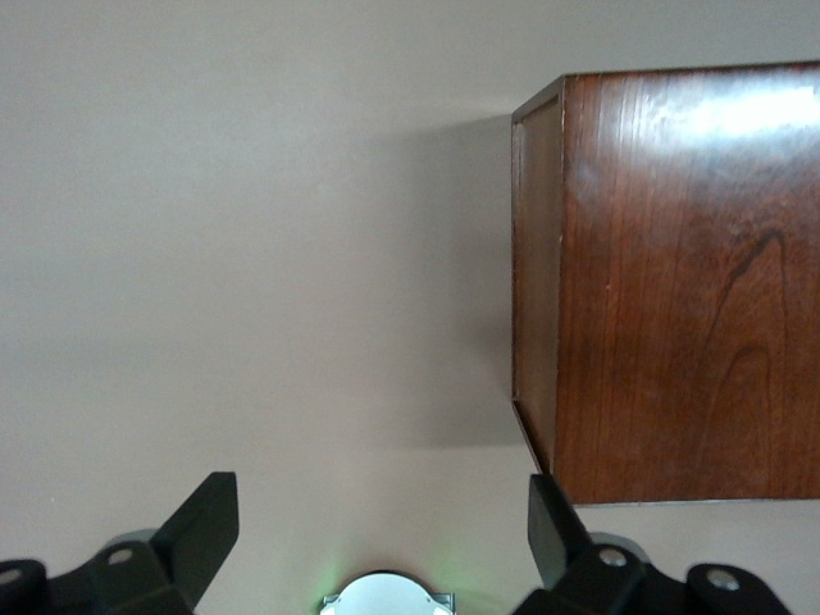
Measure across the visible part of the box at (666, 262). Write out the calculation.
Physical size: about 33.8 cm
Edge pixels: (666, 72), (666, 500)
Size in pixels = 500 - 72 = 428 px
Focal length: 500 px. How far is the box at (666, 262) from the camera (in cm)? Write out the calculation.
Depth = focal length * physical size / size in pixels = 500 * 33.8 / 428 = 39.5 cm
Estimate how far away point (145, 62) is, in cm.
53.6
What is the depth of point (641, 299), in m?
0.38
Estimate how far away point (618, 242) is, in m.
0.37
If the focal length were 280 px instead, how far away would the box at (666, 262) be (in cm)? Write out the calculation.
Depth = focal length * physical size / size in pixels = 280 * 33.8 / 428 = 22.1 cm
